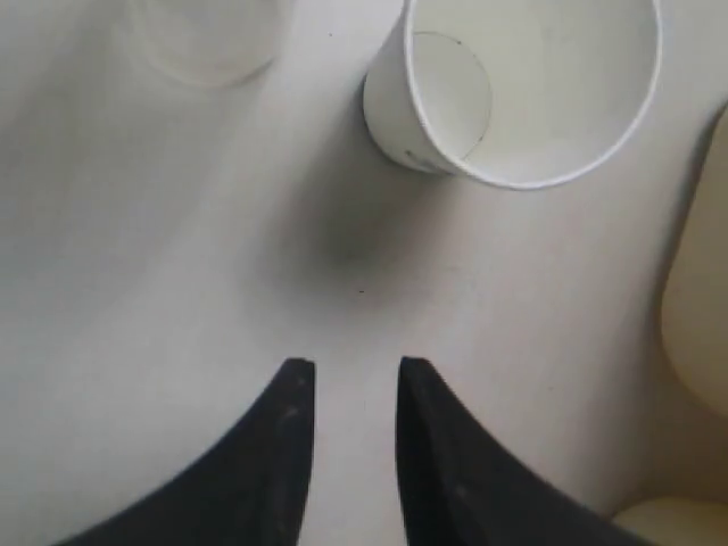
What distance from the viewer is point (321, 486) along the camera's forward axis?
223 millimetres

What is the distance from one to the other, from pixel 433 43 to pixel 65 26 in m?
0.137

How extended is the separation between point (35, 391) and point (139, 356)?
1.41 inches

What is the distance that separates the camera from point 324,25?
0.221m

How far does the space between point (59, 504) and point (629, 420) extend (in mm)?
236

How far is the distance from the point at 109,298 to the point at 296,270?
0.068 m

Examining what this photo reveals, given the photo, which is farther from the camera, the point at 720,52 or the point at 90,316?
the point at 720,52

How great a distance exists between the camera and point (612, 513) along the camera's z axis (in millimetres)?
255

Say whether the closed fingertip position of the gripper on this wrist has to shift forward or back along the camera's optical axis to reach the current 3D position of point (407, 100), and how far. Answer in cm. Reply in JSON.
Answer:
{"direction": "forward", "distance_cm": 2.3}

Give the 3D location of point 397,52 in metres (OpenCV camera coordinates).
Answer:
(0.009, -0.052, 0.147)

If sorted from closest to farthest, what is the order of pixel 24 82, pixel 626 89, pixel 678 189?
pixel 626 89, pixel 24 82, pixel 678 189

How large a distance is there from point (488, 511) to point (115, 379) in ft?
0.573

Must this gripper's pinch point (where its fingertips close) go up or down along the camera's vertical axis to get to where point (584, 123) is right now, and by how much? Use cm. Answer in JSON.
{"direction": "up", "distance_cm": 7.0}

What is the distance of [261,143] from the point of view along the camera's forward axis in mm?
216

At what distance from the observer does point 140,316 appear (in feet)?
0.679

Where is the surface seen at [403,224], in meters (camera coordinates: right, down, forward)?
(0.017, -0.010, 0.229)

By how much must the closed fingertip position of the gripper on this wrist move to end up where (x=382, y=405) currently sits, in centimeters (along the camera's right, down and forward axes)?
(0.9, 3.2, 10.9)

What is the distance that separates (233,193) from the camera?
214 millimetres

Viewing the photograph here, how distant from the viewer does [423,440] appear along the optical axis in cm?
9.1

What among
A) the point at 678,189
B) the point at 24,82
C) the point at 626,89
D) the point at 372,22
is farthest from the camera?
the point at 678,189

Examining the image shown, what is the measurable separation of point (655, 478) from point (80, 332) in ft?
0.834

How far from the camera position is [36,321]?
0.199 meters

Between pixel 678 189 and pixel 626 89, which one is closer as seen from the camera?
pixel 626 89

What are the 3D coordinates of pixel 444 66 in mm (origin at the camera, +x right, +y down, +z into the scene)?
(34, -75, 231)

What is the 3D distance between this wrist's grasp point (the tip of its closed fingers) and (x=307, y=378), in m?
0.020

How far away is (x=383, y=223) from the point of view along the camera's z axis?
0.746 feet

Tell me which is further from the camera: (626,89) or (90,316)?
(90,316)
